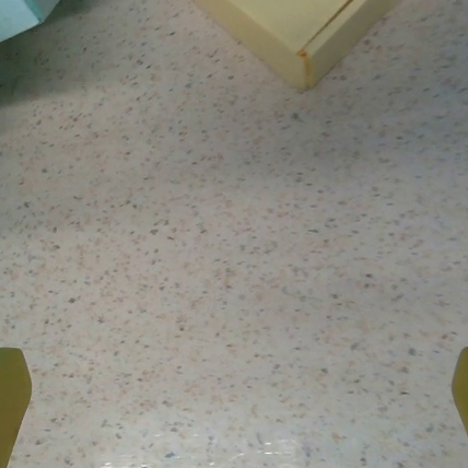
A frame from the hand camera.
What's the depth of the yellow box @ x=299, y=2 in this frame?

21.7 cm

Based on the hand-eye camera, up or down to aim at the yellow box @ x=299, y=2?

Up

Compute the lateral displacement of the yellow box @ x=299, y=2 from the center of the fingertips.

3.1 cm right

